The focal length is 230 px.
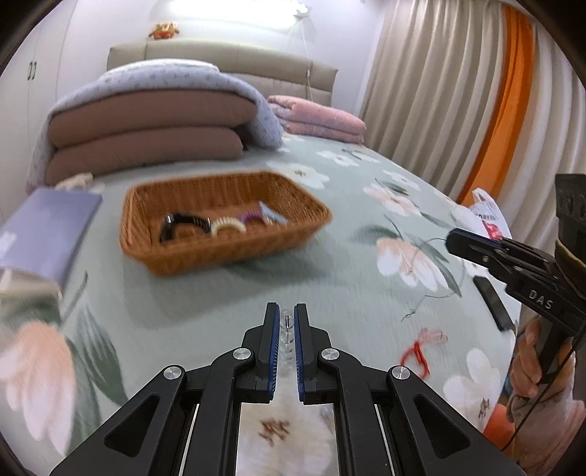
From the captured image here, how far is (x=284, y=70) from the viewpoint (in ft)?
4.50

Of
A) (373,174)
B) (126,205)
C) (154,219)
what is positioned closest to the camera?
(126,205)

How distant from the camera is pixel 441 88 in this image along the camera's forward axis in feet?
3.74

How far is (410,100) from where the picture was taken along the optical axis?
1459 mm

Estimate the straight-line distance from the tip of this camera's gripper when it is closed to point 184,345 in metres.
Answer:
0.14

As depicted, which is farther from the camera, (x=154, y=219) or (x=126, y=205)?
(x=154, y=219)

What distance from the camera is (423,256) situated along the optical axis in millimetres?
427

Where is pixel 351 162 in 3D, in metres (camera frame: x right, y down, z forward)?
(0.284, -0.397, 0.934)

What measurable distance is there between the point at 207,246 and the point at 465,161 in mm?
1829

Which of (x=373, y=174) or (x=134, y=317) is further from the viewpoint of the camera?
(x=373, y=174)

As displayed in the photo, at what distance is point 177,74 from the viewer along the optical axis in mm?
402

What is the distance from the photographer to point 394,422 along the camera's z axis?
0.159ft

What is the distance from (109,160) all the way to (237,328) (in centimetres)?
54.8

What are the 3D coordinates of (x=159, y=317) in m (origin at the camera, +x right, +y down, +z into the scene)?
(-0.141, 0.073, 0.210)

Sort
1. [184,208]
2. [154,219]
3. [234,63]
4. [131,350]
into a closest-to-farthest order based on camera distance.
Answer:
1. [131,350]
2. [154,219]
3. [184,208]
4. [234,63]

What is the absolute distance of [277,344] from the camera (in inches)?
3.55

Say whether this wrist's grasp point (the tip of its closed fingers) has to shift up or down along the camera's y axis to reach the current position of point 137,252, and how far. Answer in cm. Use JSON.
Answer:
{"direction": "up", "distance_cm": 3.3}

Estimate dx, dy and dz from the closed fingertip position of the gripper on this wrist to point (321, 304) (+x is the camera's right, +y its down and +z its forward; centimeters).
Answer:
(4.2, 3.3, 14.7)

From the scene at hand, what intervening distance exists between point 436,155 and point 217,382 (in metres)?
1.97

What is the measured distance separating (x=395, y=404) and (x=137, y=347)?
0.23 meters

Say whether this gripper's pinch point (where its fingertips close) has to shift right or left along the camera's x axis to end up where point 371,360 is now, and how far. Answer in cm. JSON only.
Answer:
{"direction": "right", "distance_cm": 9.5}

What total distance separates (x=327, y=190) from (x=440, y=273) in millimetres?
350

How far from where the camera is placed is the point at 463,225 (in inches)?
24.80

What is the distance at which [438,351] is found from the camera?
0.24m

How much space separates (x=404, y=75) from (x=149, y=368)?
2.36 metres

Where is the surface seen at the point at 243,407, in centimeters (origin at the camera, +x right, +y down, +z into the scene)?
(-4.0, 13.9, 16.3)

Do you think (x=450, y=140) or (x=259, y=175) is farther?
(x=450, y=140)
